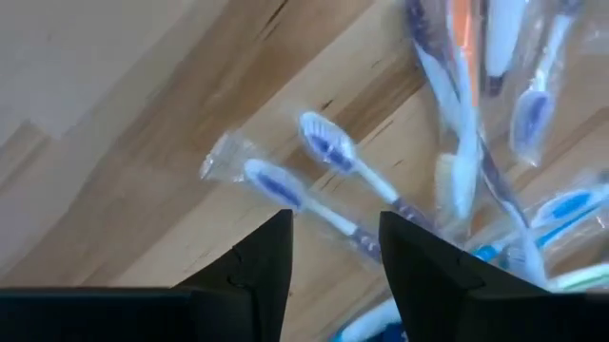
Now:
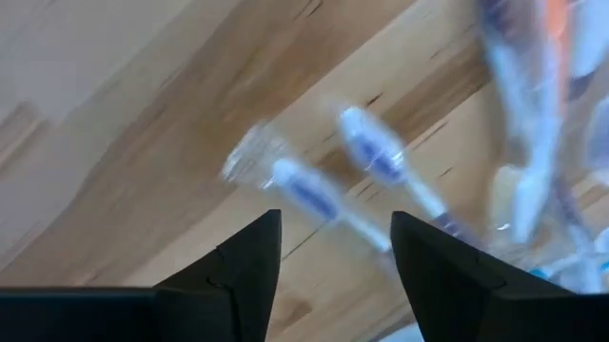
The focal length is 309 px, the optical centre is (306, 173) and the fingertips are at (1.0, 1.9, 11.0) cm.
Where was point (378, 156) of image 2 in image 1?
[332, 148]
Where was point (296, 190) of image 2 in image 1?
[266, 185]
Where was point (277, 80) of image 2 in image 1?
[244, 91]
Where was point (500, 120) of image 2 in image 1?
[434, 117]
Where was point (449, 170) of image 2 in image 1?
[399, 162]
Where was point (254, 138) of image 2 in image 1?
[227, 142]
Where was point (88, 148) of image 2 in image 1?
[84, 159]
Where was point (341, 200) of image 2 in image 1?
[306, 191]
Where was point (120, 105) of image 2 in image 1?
[111, 120]
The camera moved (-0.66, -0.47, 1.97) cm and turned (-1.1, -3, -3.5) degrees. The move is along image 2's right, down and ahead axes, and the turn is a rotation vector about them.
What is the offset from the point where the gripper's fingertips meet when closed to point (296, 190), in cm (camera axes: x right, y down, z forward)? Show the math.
In image 1: (266, 185)
Lens distortion: small
Without the rotation = (266, 185) rotated by (1.1, 3, 3.5) degrees = (282, 177)
Parallax in x = 282 - 296 = -14 px
Pixels from centre = 282 - 306 = -24 px
Depth = (focal length · move right - pixels from centre · move ahead) / parallax = (309 · (-0.66) - (-24) · 1.97) / (-14) = (-203.94 - (-47.28)) / (-14) = -156.66 / (-14) = 11.2 cm
Right of the camera = (x - centre x) · depth / focal length = (296 - 306) · 11.2 / 309 = -0.4 cm
Down from the camera = (y - centre y) · depth / focal length = (190 - 173) · 11.2 / 309 = 0.6 cm
From the fingertips = (right, down, depth) - fingertips = (-0.4, 0.6, 11.2) - (1.0, 1.9, 11.0) = (-1.4, -1.3, 0.2) cm
Would closing now pinch that exact spot? maybe
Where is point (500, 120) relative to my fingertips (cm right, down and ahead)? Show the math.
In image 1: (434, 117)
Lens distortion: small
Without the rotation = (434, 117) rotated by (1.1, 3, 3.5) degrees = (457, 118)
Parallax in x = 457 - 500 = -43 px
Pixels from centre = 457 - 306 = 151 px
Depth = (focal length · move right - pixels from centre · move ahead) / parallax = (309 · (-0.66) - 151 · 1.97) / (-43) = (-203.94 - 297.47) / (-43) = -501.41 / (-43) = 11.7 cm
Right of the camera = (x - centre x) · depth / focal length = (500 - 306) · 11.7 / 309 = 7.3 cm
Down from the camera = (y - centre y) · depth / focal length = (120 - 173) · 11.7 / 309 = -2.0 cm
From the fingertips = (right, down, depth) - fingertips = (7.3, -2.0, 11.7) - (1.0, 1.9, 11.0) = (6.3, -3.9, 0.7) cm
Would closing now pinch that exact spot? no
